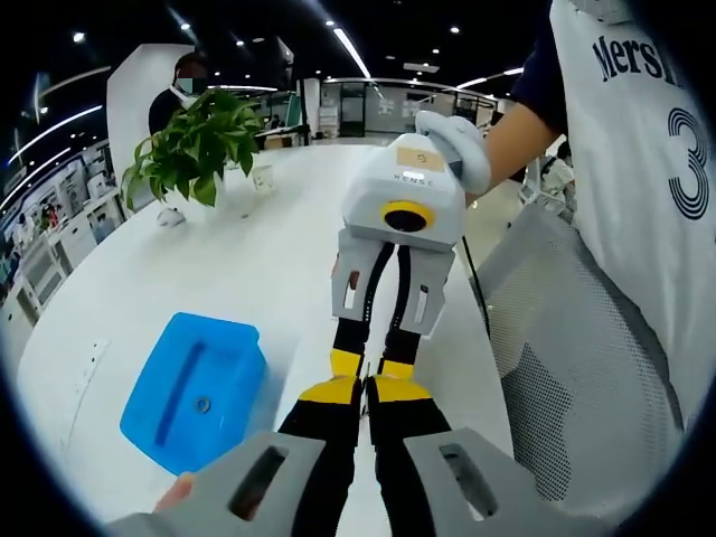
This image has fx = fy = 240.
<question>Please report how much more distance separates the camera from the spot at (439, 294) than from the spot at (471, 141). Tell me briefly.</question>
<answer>4.7 centimeters farther.</answer>
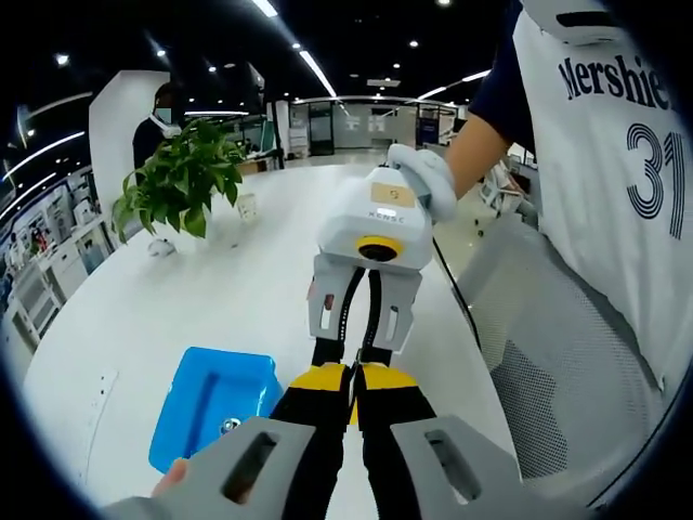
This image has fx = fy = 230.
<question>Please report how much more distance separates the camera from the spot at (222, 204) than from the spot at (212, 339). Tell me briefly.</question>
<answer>61.5 centimeters farther.</answer>
